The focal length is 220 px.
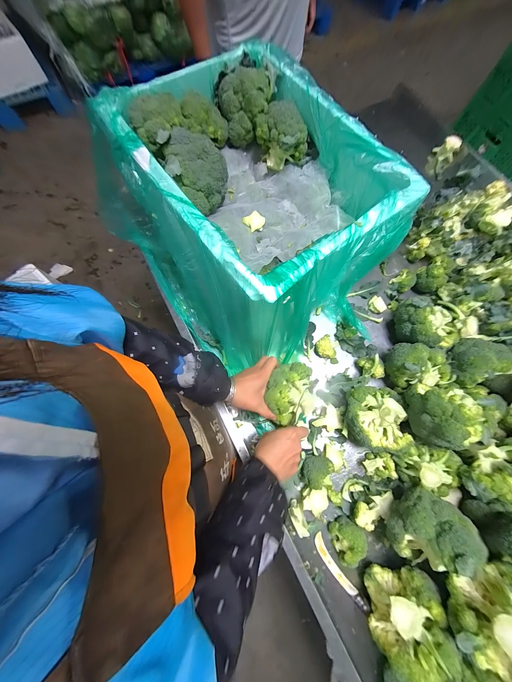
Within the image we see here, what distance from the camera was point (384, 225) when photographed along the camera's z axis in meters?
0.390

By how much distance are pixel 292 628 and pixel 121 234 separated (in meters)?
1.867

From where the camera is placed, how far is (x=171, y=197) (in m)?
0.384

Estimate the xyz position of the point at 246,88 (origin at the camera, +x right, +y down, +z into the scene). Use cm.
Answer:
(-2.1, -55.0, 48.3)

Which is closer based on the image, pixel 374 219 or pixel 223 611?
pixel 223 611

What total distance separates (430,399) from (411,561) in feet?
0.980

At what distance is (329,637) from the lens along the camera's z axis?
380 mm

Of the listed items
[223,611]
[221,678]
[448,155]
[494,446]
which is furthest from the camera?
[448,155]

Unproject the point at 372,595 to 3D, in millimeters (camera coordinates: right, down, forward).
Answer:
(214, 467, 406)

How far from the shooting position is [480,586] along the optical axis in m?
0.342

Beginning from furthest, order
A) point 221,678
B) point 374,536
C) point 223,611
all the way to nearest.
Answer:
1. point 374,536
2. point 223,611
3. point 221,678

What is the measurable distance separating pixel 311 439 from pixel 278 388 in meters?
0.175

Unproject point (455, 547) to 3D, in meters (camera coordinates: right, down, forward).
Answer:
(0.291, 0.302, 0.324)

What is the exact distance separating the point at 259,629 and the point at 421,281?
177.7cm

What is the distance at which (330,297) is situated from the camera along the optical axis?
42.0 cm

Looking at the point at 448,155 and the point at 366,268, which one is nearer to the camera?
the point at 366,268

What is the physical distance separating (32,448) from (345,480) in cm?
54.3

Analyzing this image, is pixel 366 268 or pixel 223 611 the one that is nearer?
pixel 223 611

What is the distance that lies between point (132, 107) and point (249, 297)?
493 millimetres

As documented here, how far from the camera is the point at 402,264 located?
26.15 inches

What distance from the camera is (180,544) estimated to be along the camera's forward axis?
7.81 inches

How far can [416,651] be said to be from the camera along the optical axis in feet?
1.069

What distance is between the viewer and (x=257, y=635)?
3.679ft
